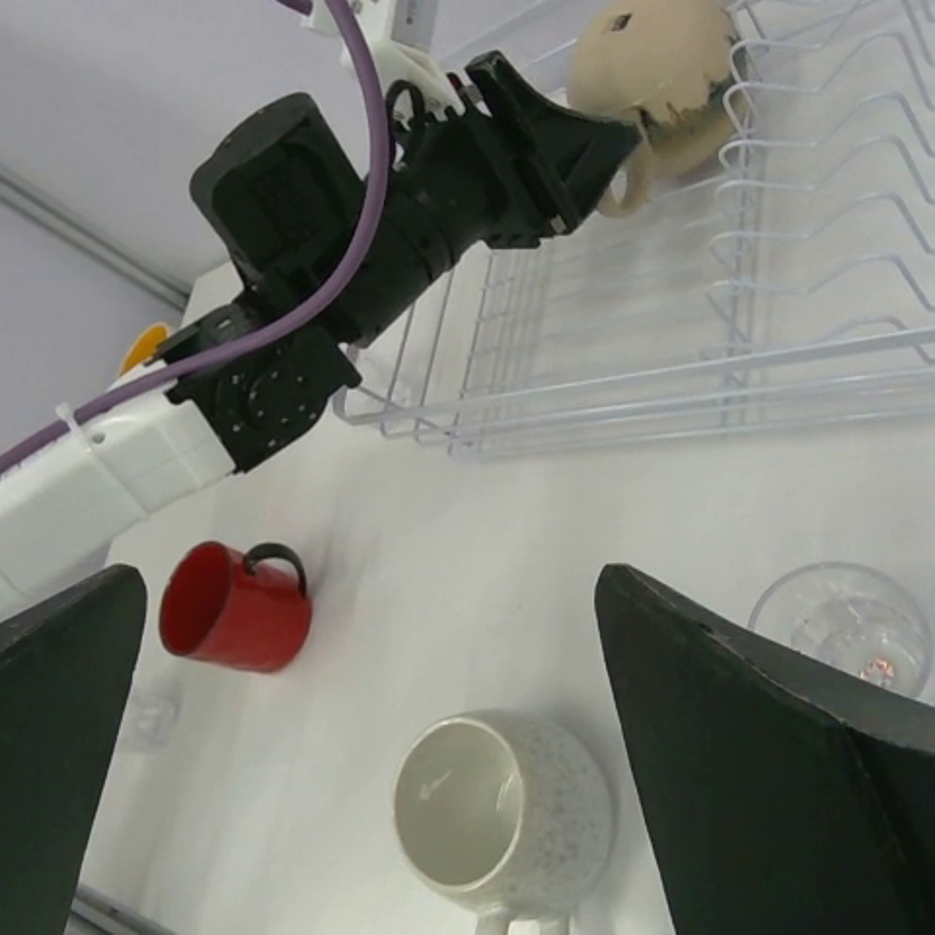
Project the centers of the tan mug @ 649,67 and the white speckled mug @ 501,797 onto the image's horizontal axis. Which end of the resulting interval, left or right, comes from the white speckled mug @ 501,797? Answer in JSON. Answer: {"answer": "left"}
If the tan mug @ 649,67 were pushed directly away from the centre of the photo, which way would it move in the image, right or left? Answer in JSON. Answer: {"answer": "right"}
